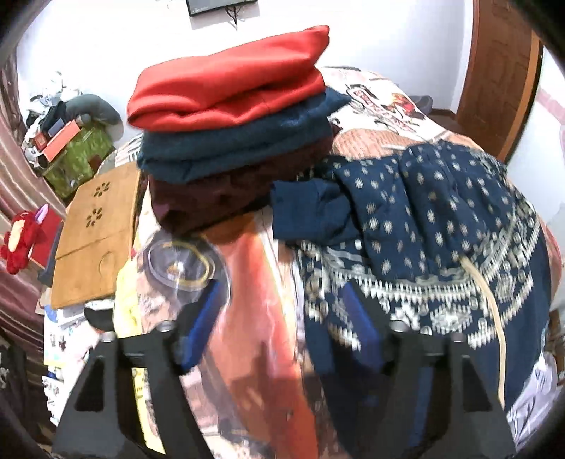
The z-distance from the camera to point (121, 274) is 10.7 in.
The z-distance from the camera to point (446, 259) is 7.7 in.
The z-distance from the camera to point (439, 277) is 7.6 in.
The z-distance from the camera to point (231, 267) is 10.7 in.
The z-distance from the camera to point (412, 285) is 7.7 in.
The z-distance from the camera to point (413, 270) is 8.1 in.
